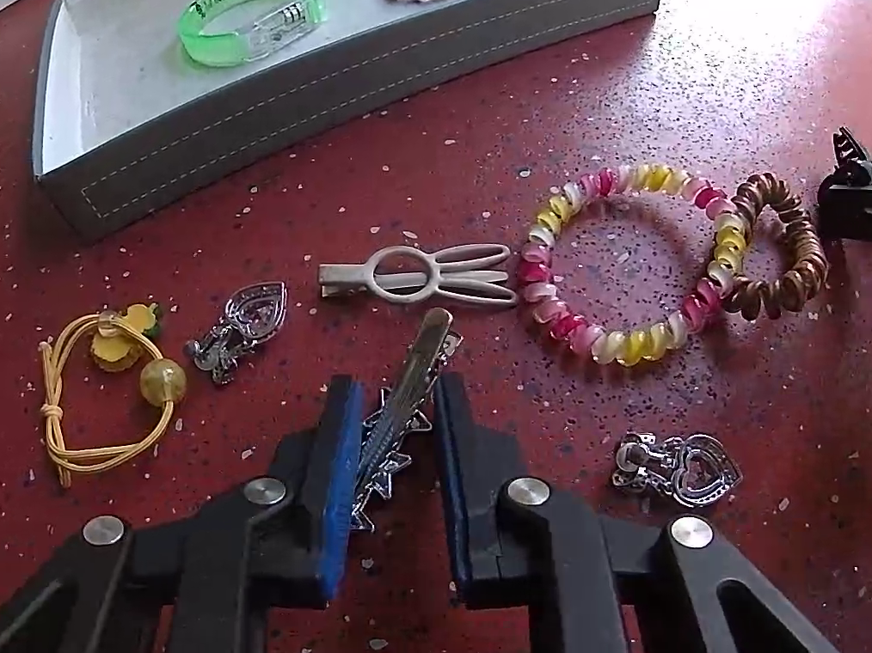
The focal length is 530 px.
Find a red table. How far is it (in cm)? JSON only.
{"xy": [566, 96], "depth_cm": 19.6}
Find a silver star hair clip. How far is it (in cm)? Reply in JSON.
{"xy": [394, 423], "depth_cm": 12.1}
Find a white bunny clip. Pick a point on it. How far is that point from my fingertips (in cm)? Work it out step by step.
Where the fingertips would meet: pixel (397, 391), depth ≈ 13.1 cm
White bunny clip: pixel (420, 274), depth ≈ 14.8 cm
Ahead = object depth - fingertip depth = 14.8 - 13.1 = 1.7 cm
Right of the fingertips ≈ 0.6 cm
Down from the fingertips ≈ -2.9 cm
Total distance = sqrt(ahead^2 + right^2 + down^2) = sqrt(1.7^2 + 0.6^2 + (-2.9)^2) = 3.4 cm
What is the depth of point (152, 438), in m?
0.119
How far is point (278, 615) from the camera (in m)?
0.100
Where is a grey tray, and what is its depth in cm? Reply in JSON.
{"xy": [359, 70], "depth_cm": 17.8}
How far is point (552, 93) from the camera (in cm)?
19.7
